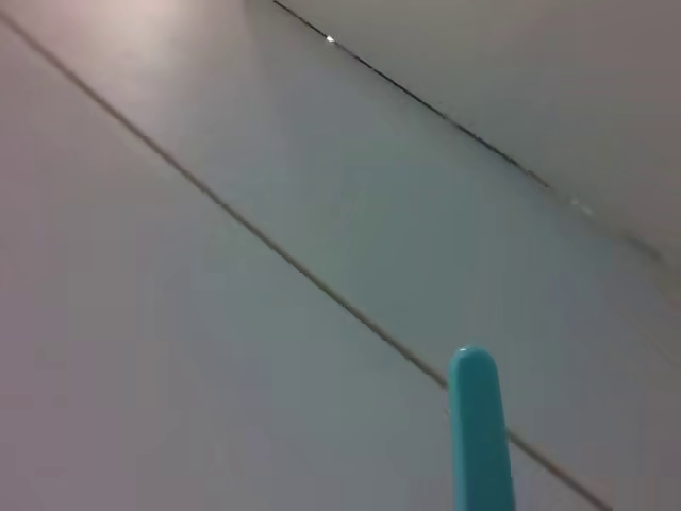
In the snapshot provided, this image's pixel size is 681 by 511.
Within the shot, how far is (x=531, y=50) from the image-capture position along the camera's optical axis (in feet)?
2.445

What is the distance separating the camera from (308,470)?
0.407 meters

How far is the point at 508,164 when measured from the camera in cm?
81.6

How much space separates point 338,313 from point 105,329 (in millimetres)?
174

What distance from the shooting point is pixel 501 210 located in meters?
0.723

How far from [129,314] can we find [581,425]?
13.65 inches

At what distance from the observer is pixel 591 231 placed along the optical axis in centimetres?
76.6

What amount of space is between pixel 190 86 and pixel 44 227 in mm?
260

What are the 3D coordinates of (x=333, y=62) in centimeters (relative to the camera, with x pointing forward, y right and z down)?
(85.3, 0.1, -25.7)

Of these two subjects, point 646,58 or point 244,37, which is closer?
point 646,58

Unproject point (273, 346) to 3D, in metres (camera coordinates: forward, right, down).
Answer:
(0.470, -0.043, 0.064)

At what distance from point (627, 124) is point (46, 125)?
59.4 cm

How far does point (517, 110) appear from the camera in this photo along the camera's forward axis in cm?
78.7

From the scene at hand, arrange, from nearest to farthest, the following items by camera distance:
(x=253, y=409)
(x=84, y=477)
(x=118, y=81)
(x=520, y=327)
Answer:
1. (x=84, y=477)
2. (x=253, y=409)
3. (x=520, y=327)
4. (x=118, y=81)

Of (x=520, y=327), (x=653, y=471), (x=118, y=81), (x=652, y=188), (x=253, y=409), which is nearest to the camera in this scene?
(x=253, y=409)

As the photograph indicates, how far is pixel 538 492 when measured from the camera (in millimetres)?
444

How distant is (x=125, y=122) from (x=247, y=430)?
1.092ft

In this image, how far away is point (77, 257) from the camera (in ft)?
1.558

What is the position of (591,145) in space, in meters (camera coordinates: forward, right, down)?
(0.750, 0.296, -0.130)

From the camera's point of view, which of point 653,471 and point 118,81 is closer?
point 653,471

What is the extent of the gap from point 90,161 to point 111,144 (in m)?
0.032

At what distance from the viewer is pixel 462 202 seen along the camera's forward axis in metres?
0.704

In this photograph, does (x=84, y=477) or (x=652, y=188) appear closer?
(x=84, y=477)
